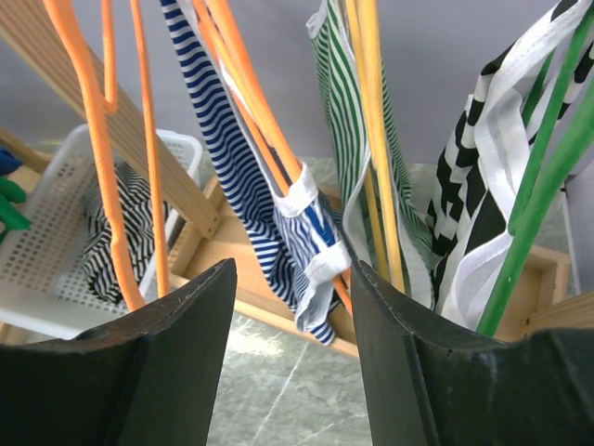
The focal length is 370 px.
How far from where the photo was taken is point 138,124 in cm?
39.8

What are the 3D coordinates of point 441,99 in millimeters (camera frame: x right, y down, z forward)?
(199, -176, 525)

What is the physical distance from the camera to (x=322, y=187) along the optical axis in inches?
24.10

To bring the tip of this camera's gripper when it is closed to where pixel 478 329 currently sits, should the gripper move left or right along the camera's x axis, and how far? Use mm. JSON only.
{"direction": "right", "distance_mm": 80}

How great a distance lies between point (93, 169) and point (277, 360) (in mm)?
497

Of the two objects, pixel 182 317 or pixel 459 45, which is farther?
pixel 459 45

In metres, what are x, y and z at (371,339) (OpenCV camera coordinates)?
(0.018, 0.032, 0.099)

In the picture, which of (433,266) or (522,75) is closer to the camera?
(522,75)

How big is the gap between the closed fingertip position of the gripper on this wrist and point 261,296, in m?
0.46

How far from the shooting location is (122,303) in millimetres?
607

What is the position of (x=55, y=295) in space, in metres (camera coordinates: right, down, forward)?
(-0.433, 0.128, 0.627)

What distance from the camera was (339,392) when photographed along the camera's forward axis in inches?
20.56

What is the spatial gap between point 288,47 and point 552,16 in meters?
0.35

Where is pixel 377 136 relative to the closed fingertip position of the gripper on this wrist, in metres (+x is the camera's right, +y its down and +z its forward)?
(0.040, -0.059, 0.025)

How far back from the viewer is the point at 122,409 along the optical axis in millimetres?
62

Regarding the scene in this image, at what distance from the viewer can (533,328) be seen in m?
0.48

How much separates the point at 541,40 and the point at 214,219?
53.2cm

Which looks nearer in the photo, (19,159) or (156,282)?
(156,282)

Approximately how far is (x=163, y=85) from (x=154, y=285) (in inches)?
12.43

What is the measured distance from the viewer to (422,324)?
0.08m

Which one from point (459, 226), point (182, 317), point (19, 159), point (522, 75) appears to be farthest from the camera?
point (19, 159)

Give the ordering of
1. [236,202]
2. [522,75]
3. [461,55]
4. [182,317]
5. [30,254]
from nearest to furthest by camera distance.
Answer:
[182,317], [522,75], [236,202], [461,55], [30,254]

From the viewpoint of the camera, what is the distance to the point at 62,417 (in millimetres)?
50

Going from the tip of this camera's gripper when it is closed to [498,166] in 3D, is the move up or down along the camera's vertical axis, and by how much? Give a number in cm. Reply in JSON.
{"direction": "up", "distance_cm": 5.4}

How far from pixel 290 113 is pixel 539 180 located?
0.49 m

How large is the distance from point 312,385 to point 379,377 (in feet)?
1.59

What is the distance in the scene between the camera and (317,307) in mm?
297
